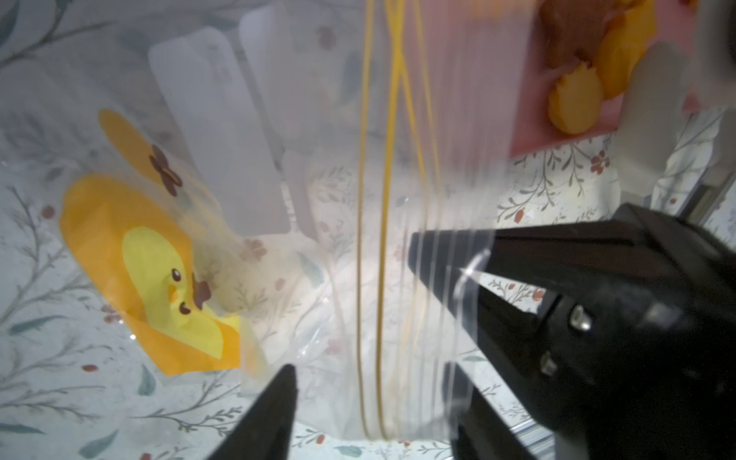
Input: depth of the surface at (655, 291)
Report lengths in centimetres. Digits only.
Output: 6.6
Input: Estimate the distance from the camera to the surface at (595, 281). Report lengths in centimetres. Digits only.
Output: 7.3
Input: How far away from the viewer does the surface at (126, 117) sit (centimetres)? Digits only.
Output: 13.7
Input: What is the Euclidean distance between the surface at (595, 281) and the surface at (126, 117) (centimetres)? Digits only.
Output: 21.5
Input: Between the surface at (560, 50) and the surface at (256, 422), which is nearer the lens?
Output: surface at (256, 422)
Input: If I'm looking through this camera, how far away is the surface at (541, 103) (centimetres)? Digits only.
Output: 18.3
